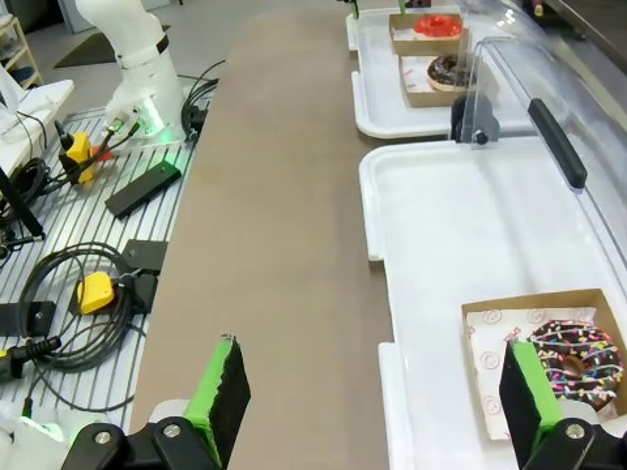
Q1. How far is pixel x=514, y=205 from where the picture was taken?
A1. Approx. 0.521 m.

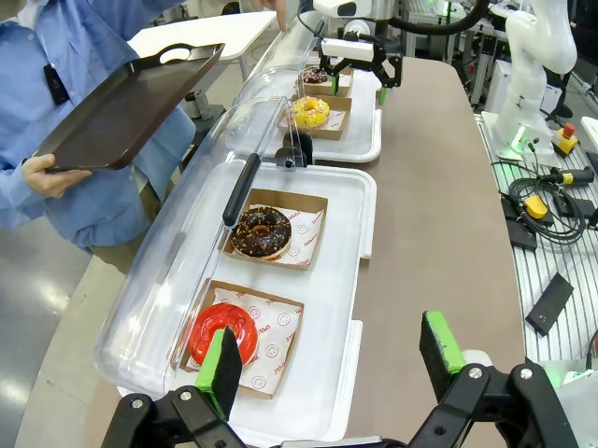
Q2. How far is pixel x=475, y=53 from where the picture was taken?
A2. Approx. 2.604 m.

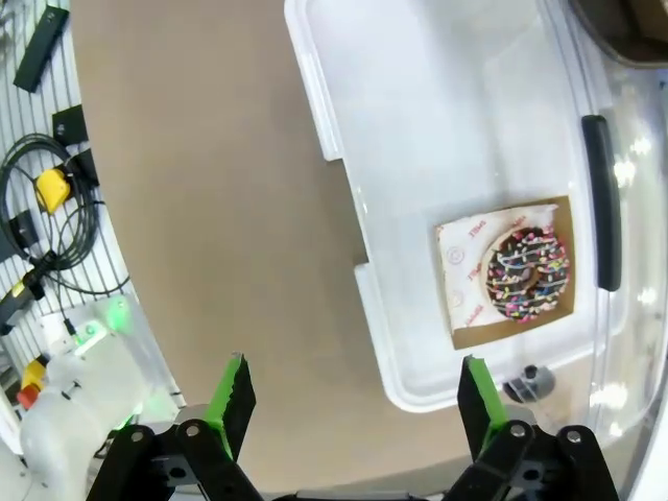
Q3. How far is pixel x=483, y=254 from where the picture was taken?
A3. Approx. 0.360 m.

